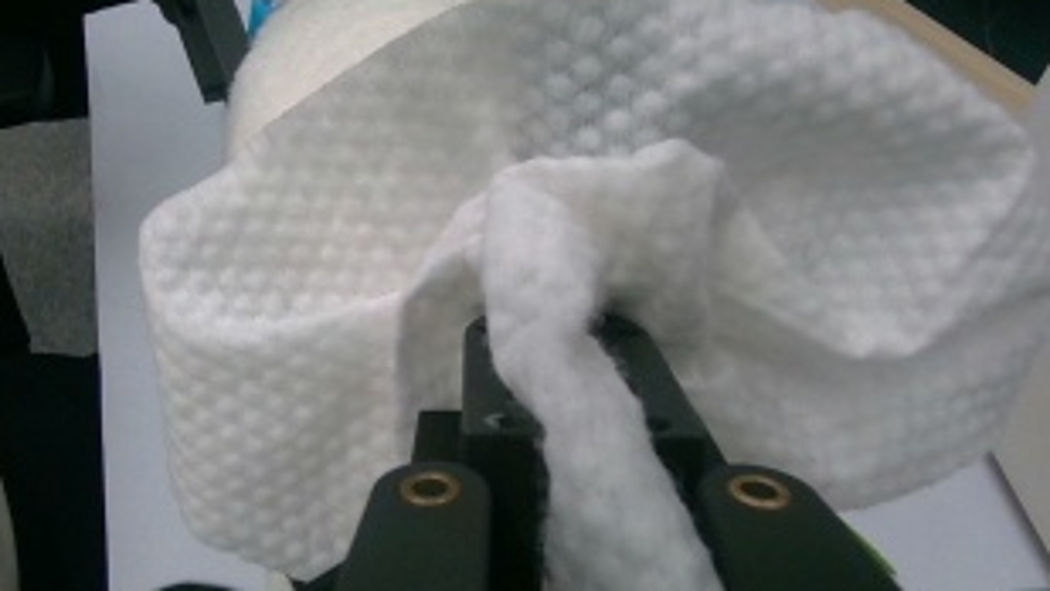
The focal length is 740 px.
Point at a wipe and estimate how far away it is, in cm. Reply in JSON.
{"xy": [688, 157], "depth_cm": 8.9}
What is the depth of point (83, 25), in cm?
56.2
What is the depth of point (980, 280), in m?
0.094
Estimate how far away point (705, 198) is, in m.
0.090
